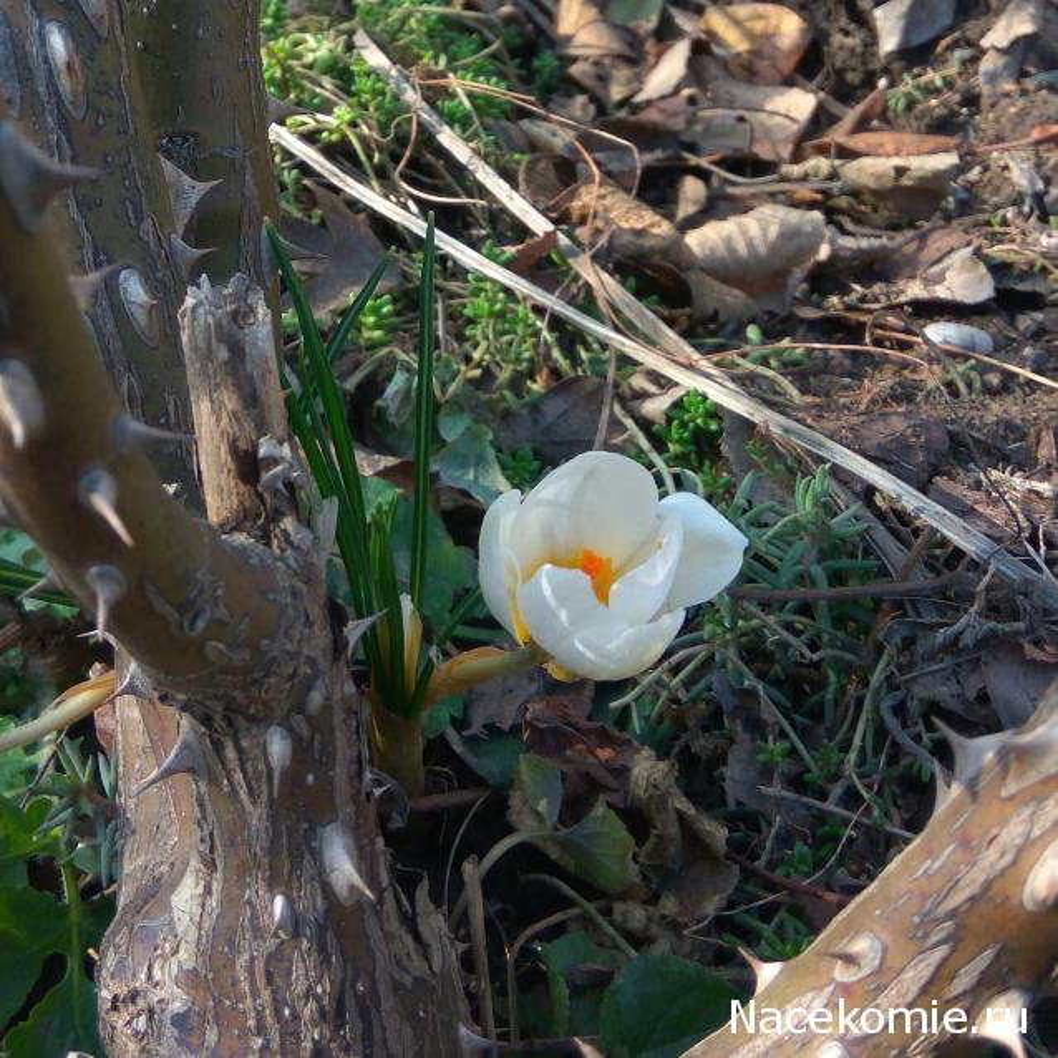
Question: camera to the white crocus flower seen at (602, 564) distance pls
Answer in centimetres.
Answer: Somewhere near 35.0 centimetres.

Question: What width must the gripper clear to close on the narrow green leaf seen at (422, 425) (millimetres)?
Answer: 3 millimetres, roughly.

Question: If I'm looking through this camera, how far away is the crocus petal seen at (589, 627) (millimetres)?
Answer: Roughly 329 millimetres.

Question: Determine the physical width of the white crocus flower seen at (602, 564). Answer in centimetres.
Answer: About 4.8 centimetres across.

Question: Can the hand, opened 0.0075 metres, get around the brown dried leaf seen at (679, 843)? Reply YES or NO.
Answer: NO.

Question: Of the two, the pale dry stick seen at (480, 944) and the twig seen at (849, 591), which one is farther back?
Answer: The twig, by depth.

